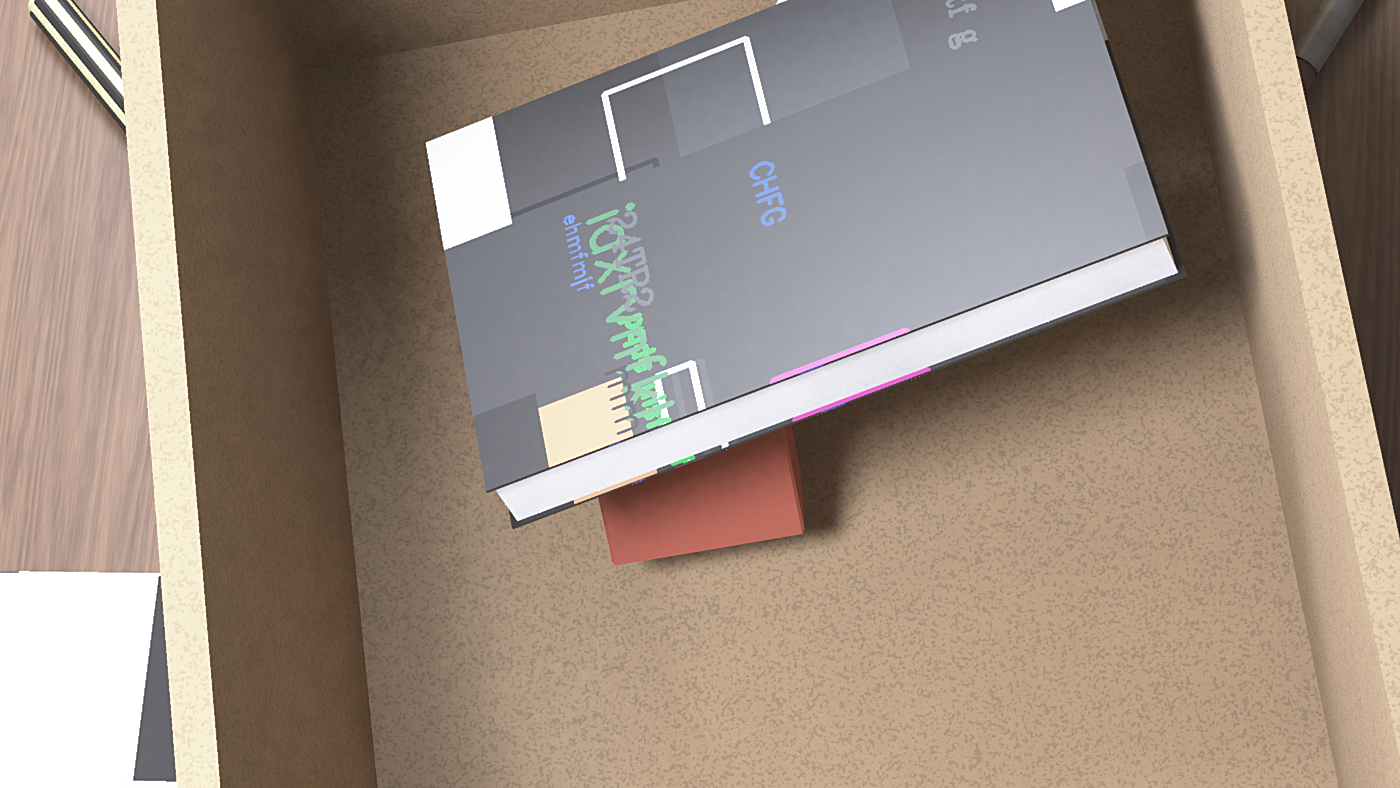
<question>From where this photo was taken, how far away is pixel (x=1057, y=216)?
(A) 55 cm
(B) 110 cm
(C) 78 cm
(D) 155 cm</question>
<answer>B</answer>
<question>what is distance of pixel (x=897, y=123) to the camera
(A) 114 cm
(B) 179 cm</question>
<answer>A</answer>
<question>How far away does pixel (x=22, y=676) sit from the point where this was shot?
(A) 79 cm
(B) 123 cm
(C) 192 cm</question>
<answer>B</answer>
